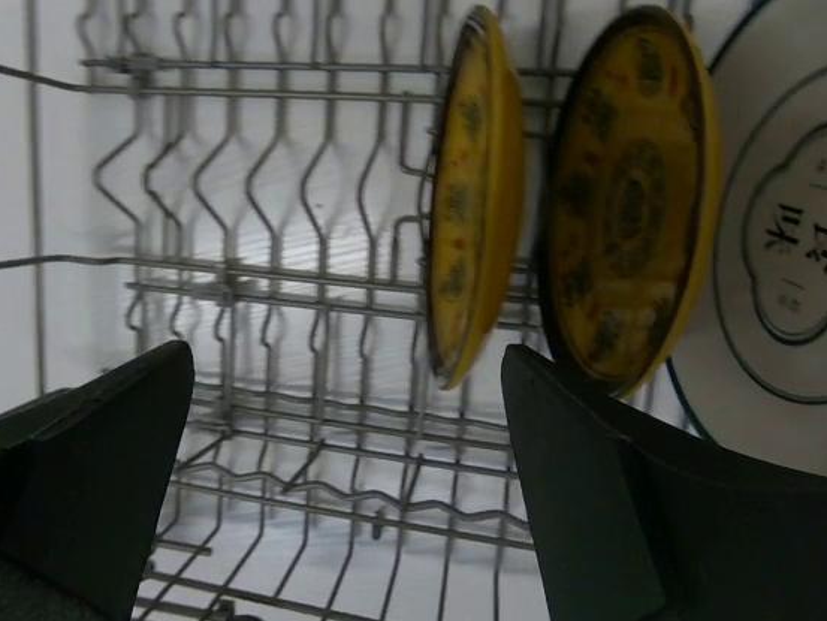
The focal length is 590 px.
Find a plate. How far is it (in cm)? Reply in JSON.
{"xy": [489, 210], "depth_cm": 17.7}
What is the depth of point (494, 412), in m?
0.329
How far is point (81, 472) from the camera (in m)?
0.094
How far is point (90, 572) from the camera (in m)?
0.097
